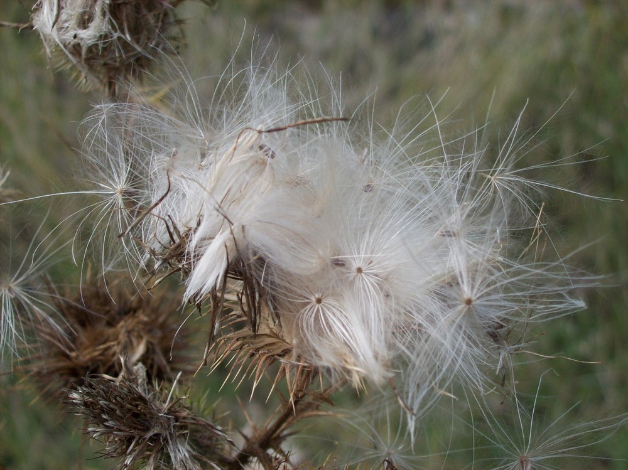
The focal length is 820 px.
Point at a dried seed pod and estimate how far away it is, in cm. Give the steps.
Pixel: (109, 336)
Edges: (26, 366), (179, 324)
Size in pixels = sqrt((179 - 26)**2 + (366 - 324)**2) = 159 px
Real size ~ 3.2 cm
Depth = focal length * real size / size in pixels = 820 * 3.2 / 159 = 16.5 cm
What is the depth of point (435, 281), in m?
0.141
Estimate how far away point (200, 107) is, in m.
0.152
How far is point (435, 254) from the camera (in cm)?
14.3
